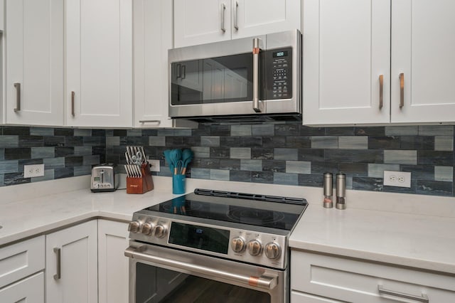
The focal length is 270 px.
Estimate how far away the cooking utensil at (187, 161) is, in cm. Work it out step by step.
Edges: (186, 148), (185, 174)
Actual size ≈ 18.9 cm
Size in the image = sqrt((186 - 185)^2 + (174 - 148)^2) = 26 px
Depth = focal length * actual size / size in the image = 270 * 18.9 / 26 = 196.3 cm
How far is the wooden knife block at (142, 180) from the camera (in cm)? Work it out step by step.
Edges: (142, 163), (142, 194)
Actual size ≈ 21.4 cm
Size in the image = 194 - 163 = 31 px
Depth = focal length * actual size / size in the image = 270 * 21.4 / 31 = 186.4 cm
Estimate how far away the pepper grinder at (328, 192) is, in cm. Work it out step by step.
Edges: (328, 172), (328, 208)
Actual size ≈ 20.5 cm
Size in the image = 208 - 172 = 36 px
Depth = focal length * actual size / size in the image = 270 * 20.5 / 36 = 153.8 cm
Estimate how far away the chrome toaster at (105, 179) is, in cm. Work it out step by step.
Edges: (103, 164), (103, 191)
Actual size ≈ 20.5 cm
Size in the image = 191 - 164 = 27 px
Depth = focal length * actual size / size in the image = 270 * 20.5 / 27 = 205.0 cm
